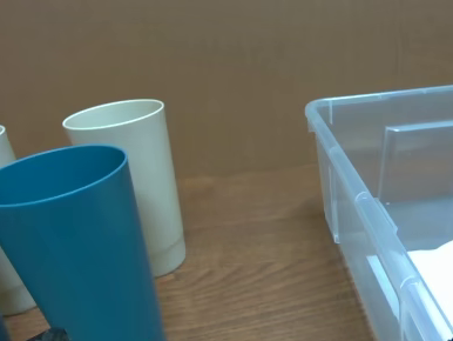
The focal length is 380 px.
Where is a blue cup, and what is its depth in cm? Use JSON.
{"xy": [55, 200], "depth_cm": 20.0}
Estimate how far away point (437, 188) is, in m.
0.466
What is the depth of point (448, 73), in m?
0.565
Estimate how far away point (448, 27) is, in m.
0.533
